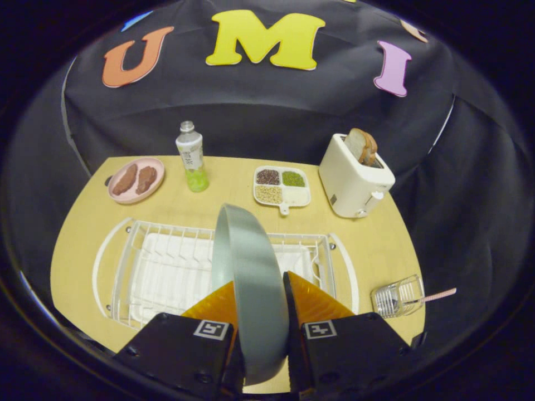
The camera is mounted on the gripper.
Measured across, the white four-part tray at column 281, row 186 comes to 17 cm.
The white four-part tray at column 281, row 186 sits 53 cm from the camera.
Comparing the cream toaster at column 354, row 178 with the pink plate at column 135, row 179, the object at greater depth is the pink plate.
